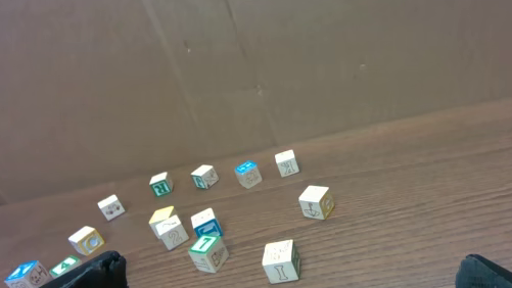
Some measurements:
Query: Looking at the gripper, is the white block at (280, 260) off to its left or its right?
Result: Left.
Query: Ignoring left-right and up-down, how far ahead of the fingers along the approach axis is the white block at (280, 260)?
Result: Roughly 7.1 in.
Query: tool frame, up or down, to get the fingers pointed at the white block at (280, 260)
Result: Down.
